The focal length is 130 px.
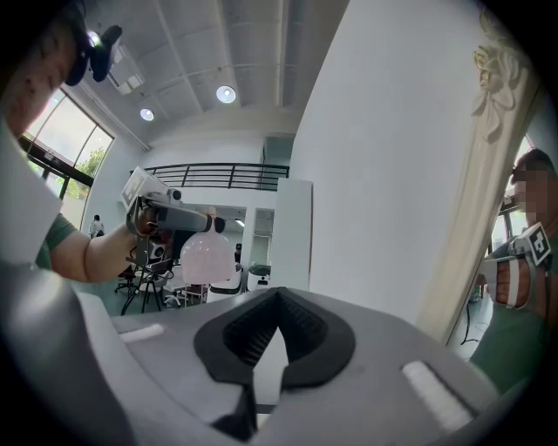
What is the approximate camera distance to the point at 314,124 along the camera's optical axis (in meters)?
0.928

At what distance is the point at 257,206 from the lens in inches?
118.60

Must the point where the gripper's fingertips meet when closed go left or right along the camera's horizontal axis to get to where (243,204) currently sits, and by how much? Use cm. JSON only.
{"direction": "left", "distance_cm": 85.2}

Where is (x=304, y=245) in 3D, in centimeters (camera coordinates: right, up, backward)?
(15.5, -14.4, -81.8)

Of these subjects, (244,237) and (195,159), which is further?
(195,159)

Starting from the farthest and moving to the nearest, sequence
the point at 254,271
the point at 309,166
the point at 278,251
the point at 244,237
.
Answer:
1. the point at 244,237
2. the point at 254,271
3. the point at 309,166
4. the point at 278,251

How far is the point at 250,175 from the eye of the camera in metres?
3.388

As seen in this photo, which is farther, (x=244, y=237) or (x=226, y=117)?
(x=226, y=117)

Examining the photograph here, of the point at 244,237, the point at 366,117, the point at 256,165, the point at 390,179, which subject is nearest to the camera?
the point at 390,179

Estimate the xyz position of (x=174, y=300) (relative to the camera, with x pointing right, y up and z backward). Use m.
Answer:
(-2.151, -1.608, -2.030)

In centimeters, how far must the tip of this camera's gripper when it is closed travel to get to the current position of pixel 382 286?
26.2

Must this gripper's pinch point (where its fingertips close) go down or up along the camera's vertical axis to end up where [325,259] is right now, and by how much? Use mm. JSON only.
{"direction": "down", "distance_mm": 115}

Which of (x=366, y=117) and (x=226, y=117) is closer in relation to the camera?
(x=366, y=117)

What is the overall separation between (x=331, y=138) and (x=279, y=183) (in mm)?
443

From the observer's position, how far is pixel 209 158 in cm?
352.1

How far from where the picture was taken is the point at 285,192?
0.883 m

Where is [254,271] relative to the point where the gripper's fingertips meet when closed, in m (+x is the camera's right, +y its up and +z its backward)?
(-0.418, -0.748, -1.953)

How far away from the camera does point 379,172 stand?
0.260 m

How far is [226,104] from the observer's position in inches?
147.24

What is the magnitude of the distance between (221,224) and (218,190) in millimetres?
3389

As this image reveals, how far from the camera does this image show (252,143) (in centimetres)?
369.6

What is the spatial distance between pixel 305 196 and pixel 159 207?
83.2 centimetres

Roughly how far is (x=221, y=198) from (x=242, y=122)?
2.827 metres

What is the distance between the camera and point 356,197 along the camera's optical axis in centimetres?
36.8

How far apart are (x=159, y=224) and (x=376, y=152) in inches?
18.24

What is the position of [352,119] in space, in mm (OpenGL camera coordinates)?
(257, 364, -362)

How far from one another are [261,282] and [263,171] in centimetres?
275.0
